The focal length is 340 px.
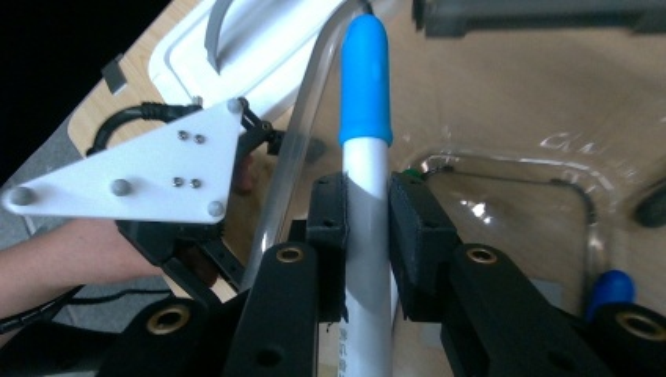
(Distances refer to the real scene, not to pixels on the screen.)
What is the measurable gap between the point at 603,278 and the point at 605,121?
9.8 cm

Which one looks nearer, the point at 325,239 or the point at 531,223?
the point at 325,239

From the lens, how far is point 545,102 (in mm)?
224

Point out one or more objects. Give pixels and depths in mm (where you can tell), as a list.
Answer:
- clear container (583, 198)
- blue-capped marker (365, 150): 98 mm

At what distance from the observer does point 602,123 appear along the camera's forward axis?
8.25 inches

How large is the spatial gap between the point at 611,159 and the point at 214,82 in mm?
311

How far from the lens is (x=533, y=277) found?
198mm

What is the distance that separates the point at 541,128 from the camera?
22.0cm

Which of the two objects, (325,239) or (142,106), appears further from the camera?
(142,106)

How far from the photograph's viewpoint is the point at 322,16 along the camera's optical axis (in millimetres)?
303

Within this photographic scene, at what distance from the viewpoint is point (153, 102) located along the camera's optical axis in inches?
6.55

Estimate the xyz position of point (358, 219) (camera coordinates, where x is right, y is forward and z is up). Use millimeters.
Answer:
(7, 91, -8)

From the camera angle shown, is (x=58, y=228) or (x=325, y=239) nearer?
(x=325, y=239)

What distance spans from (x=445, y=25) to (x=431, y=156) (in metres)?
0.108

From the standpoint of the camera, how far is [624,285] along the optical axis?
170 mm

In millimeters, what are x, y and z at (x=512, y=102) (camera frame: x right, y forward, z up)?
(122, 231, 58)

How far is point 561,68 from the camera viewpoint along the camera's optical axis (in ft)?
0.746

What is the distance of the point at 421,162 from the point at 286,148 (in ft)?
0.462
